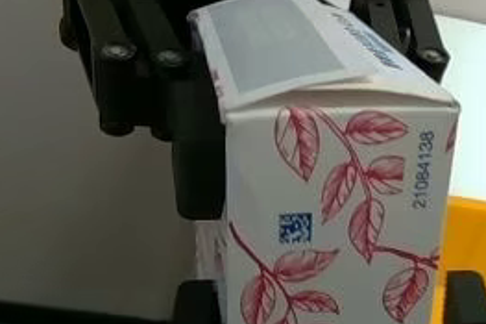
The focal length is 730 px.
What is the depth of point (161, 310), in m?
1.195
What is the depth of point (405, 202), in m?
0.122
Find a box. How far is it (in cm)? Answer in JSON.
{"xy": [333, 282], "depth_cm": 12.6}
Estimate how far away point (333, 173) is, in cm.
11.8
